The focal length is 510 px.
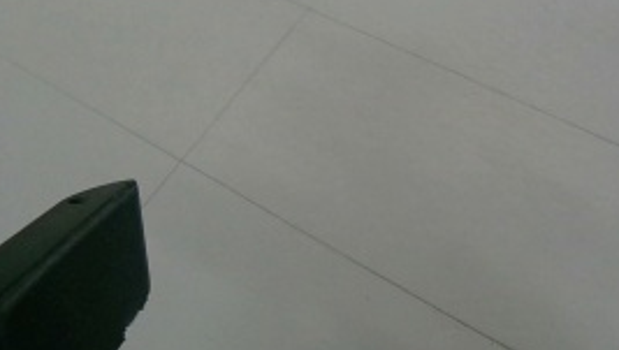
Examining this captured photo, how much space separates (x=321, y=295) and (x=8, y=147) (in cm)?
14.4

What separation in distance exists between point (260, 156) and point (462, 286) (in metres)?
0.091

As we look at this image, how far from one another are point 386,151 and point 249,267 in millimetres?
69

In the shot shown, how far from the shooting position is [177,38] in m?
0.233

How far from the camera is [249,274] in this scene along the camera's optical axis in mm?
182

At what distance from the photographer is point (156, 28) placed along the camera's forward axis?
237mm

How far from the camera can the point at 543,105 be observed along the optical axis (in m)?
0.201

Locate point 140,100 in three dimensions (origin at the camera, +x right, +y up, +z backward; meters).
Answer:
(-0.072, 0.032, -0.220)

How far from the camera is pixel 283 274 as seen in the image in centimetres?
18.1

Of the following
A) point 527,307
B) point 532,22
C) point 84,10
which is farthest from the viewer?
point 84,10

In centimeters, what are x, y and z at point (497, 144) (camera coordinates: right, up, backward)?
(7.5, 1.2, -19.5)

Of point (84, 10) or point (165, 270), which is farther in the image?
point (84, 10)

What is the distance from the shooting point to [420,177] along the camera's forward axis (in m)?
0.192

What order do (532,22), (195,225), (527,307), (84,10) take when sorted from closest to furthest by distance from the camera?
(527,307) → (195,225) → (532,22) → (84,10)

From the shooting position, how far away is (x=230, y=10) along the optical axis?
0.781ft

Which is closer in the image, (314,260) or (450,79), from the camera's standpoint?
(314,260)

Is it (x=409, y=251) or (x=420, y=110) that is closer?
(x=409, y=251)

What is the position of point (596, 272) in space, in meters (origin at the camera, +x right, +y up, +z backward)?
(0.101, -0.034, -0.170)

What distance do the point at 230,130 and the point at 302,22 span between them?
0.209ft

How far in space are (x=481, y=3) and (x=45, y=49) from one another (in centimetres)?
20.1

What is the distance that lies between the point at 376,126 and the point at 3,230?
14.9 centimetres

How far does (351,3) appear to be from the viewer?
23.4 centimetres

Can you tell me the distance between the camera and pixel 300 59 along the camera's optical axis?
0.728 ft
